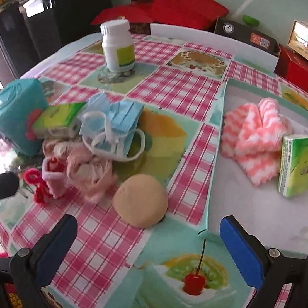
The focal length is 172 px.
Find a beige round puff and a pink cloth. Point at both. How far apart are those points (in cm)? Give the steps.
Beige round puff: pixel (141, 203), depth ≈ 14.7 cm
Pink cloth: pixel (86, 170), depth ≈ 16.2 cm
Offset in the image plane ≈ 6.3 cm
Depth offset = 16.2 - 14.7 = 1.5 cm
Distance = sqrt(offset in the image plane^2 + depth offset^2) = sqrt(6.3^2 + 1.5^2) = 6.5 cm
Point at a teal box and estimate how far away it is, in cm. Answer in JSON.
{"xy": [16, 114], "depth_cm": 14.5}
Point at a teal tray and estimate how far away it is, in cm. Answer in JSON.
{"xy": [268, 216], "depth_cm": 13.9}
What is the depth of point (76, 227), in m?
0.101
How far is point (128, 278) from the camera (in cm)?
12.3
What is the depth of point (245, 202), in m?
0.150
